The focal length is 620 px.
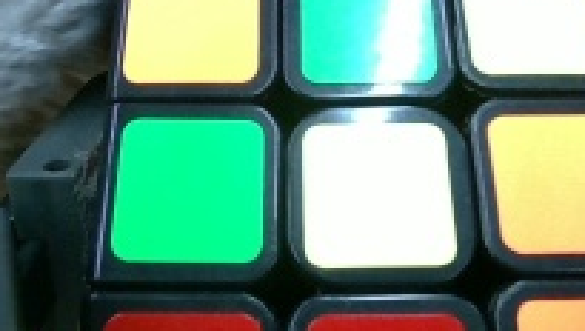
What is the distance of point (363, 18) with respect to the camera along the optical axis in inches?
3.13

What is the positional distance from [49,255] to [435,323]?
0.04m

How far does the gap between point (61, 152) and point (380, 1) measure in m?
0.04

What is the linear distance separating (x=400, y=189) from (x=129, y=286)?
3.2 centimetres

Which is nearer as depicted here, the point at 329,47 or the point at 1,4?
the point at 329,47

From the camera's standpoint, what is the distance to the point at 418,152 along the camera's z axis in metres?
0.07

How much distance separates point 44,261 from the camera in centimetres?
7.4

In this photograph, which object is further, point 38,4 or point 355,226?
point 38,4

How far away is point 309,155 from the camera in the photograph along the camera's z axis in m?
0.07

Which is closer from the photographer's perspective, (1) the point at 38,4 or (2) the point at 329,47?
(2) the point at 329,47

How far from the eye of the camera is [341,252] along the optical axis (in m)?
0.07

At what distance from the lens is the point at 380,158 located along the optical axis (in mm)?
73

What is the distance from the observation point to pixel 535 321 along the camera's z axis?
0.215 ft

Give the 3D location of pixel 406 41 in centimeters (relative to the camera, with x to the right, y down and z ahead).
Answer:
(1.5, -1.6, 7.8)

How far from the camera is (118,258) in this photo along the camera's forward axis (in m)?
0.07

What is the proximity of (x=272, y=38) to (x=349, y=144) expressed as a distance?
0.69 inches

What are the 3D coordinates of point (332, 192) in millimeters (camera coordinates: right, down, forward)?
(5, 3, 72)

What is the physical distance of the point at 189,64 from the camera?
7.7 centimetres

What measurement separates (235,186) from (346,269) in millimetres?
16

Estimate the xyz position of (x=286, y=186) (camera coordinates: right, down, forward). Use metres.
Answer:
(-0.001, 0.002, 0.073)

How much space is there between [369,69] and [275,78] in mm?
12
